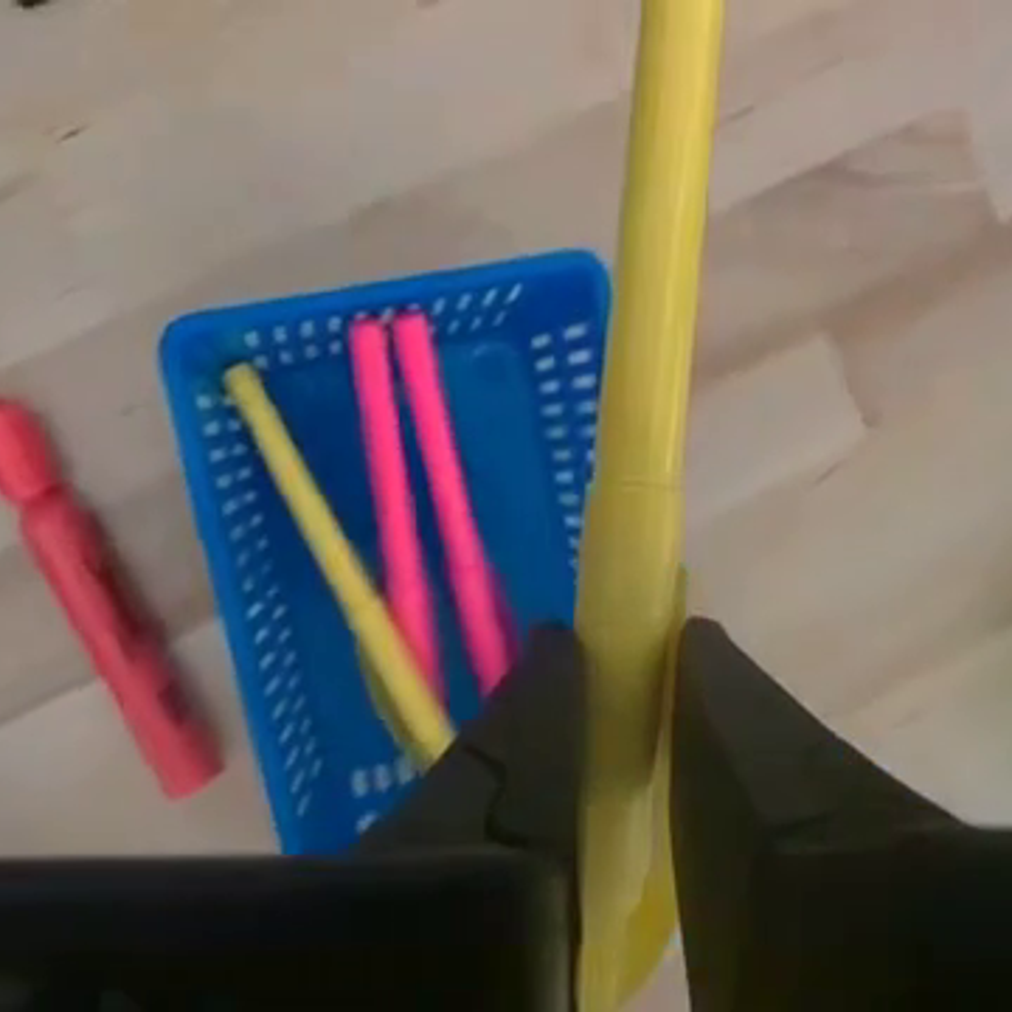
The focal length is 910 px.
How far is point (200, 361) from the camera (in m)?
0.225
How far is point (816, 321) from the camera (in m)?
0.311
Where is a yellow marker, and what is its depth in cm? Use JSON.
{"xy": [645, 448], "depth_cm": 9.6}
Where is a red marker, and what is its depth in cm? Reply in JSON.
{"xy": [91, 608], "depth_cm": 25.2}
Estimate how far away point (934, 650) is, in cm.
33.6
